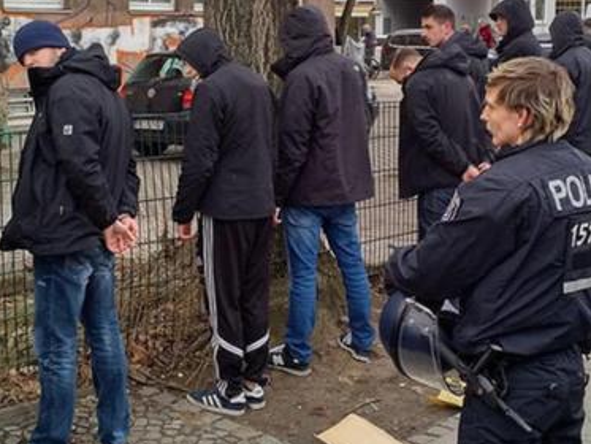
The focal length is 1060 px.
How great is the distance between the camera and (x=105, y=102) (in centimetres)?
459

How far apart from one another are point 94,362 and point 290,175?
5.14 feet

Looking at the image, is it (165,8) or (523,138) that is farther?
(165,8)

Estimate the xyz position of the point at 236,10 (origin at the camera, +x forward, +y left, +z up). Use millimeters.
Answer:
(6387, 353, 1276)

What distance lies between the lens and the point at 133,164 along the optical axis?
503cm

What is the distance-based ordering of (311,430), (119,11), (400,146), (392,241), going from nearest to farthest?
1. (311,430)
2. (400,146)
3. (392,241)
4. (119,11)

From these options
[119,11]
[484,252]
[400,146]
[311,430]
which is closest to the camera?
[484,252]

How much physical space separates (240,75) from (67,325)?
1532 millimetres

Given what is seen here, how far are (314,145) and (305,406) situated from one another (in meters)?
1.42

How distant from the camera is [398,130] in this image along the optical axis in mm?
7223

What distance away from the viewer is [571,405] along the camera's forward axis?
3.41 metres

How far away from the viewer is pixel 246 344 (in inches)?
218

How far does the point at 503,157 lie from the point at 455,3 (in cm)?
5861

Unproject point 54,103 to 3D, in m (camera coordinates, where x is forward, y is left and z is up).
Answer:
(4.46, 1.01, 0.50)

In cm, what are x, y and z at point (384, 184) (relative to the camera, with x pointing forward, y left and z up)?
(810, -68, 29)

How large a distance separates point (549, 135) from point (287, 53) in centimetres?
264

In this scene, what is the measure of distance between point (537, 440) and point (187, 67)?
3.00 metres

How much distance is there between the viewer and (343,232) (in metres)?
6.12

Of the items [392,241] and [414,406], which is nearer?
[414,406]

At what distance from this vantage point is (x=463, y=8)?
2382 inches

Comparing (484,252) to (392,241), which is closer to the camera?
(484,252)

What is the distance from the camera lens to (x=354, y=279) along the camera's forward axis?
6.11 m

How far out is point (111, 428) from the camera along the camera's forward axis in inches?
193
